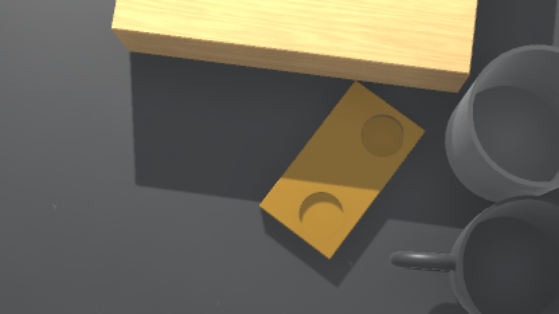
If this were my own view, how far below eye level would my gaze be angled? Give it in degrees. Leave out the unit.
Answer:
80
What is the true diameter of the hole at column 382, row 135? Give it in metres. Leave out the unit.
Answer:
0.030
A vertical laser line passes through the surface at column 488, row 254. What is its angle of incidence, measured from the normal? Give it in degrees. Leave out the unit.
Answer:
0
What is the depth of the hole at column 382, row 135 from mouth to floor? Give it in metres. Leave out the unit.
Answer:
0.007
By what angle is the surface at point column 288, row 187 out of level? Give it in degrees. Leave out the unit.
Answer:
0
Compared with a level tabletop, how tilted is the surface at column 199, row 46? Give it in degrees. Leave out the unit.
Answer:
89
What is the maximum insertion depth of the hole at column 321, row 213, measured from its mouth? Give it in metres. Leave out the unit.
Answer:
0.003
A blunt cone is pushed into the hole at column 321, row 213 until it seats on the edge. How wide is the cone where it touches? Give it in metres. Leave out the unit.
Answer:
0.030
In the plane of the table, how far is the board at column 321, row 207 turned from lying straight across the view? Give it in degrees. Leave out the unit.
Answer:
53
